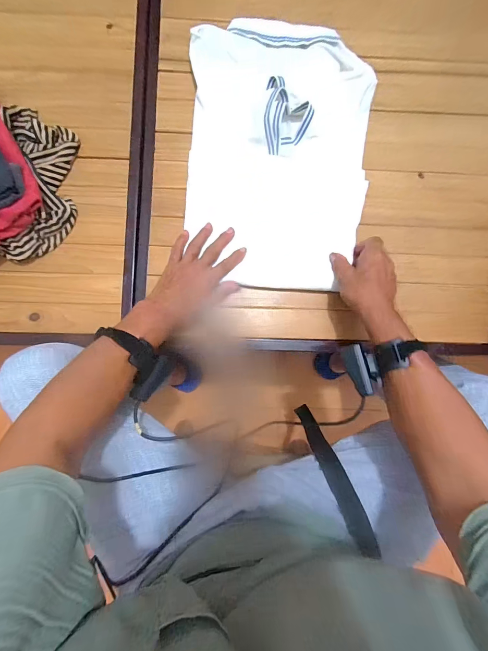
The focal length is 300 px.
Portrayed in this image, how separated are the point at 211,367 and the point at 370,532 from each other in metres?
0.563

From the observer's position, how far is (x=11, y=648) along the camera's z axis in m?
0.165

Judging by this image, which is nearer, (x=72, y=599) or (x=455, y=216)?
(x=72, y=599)

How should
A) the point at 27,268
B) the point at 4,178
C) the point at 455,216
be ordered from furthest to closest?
the point at 455,216
the point at 27,268
the point at 4,178

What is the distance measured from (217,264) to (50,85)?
1.471 ft

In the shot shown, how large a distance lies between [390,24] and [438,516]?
2.798ft

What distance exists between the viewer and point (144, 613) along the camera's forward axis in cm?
22.4

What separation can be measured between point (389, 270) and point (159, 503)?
464 millimetres

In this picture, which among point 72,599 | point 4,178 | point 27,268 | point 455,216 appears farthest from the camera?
point 455,216

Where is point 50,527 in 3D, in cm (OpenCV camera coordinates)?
(-14.2, 14.8, 22.0)

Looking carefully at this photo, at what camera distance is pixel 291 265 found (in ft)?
1.659

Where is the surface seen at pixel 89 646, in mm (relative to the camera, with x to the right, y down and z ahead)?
(-96, 200, 187)

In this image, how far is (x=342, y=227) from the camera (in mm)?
499

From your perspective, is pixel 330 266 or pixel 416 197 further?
pixel 416 197

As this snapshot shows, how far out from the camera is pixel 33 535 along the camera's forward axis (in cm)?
21.1

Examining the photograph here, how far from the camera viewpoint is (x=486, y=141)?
0.506 m

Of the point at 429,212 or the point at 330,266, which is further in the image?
the point at 429,212

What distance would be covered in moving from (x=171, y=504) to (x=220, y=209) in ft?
1.494

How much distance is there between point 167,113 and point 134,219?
197mm

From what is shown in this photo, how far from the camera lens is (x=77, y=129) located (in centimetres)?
51.0

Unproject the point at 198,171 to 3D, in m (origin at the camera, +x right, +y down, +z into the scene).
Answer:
(-0.074, -0.254, 0.496)

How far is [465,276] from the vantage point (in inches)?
20.77

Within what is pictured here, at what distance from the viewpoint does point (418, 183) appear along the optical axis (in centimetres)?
54.0
